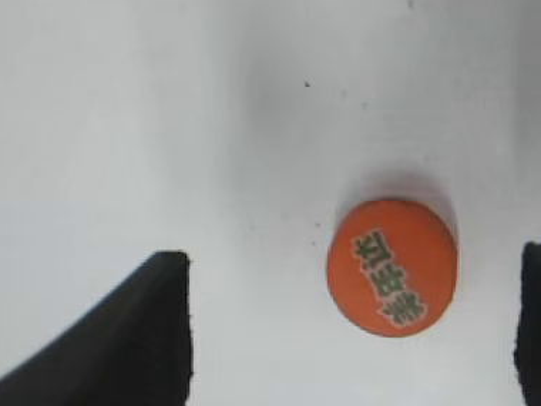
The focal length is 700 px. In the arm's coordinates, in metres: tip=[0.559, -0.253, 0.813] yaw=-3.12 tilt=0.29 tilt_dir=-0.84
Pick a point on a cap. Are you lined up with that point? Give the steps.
Cap: at (392, 265)
Going straight down, the gripper lands at: (370, 267)
Error right in the image ≈ 0.005 m
Error up in the image ≈ 0.001 m
Image right, in the arm's axes = (cos(yaw), sin(yaw)) = (cos(-3.12), sin(-3.12)) = (-1.000, -0.022)
Image up, in the arm's axes = (-sin(yaw), cos(yaw)) = (0.022, -1.000)
Move = error right * image right + error up * image up = 0.005 * (-1.000, -0.022) + 0.001 * (0.022, -1.000) = (-0.005, -0.001) m
New position = tip + move = (0.559, -0.253) + (-0.005, -0.001) = (0.554, -0.254) m
Length of the move = sqrt((-0.005)^2 + (-0.001)^2) = 0.005 m
Lined up (within 0.02 m)? 0.005 < 0.02, so yes
